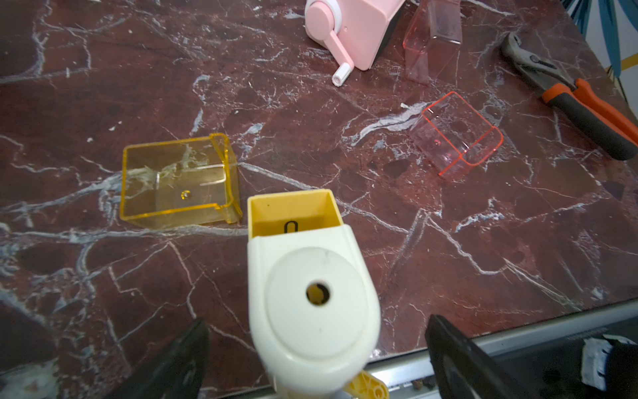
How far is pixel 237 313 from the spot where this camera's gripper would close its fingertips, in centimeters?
7.3

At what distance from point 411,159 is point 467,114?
0.098m

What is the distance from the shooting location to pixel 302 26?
237mm

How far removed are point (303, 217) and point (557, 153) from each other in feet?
0.999

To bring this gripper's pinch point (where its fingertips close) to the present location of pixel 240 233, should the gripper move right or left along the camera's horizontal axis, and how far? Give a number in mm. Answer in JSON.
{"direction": "left", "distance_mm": 56}

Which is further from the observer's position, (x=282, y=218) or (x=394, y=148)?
(x=394, y=148)

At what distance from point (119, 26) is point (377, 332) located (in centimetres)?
29.2

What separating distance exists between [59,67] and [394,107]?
28.2 centimetres

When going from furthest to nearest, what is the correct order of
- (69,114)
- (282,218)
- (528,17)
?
(528,17)
(69,114)
(282,218)

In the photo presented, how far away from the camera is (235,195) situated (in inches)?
5.84

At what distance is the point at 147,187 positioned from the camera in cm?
15.6

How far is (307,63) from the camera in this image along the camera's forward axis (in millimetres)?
222

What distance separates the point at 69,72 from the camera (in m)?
0.172

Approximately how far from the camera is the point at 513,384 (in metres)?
0.061

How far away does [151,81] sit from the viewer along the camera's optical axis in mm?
183

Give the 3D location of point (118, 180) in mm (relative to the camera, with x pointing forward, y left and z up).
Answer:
(154, 139, 11)

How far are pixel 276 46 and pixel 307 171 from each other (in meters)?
0.130

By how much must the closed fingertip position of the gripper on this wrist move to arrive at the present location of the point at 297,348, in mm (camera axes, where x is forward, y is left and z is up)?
(-26, 7, 7)

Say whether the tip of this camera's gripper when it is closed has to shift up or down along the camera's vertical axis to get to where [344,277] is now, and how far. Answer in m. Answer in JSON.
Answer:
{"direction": "up", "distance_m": 0.023}

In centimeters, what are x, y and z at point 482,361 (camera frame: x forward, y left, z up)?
(6.8, -5.0, -4.7)

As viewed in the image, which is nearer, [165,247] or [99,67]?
[165,247]

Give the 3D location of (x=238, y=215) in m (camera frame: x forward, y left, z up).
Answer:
(0.154, 0.056, -0.012)

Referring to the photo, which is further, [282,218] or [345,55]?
[345,55]

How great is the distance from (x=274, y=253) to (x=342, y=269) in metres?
0.028

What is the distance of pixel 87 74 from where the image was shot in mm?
174

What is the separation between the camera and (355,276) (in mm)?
85

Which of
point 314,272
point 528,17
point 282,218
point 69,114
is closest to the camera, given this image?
point 314,272
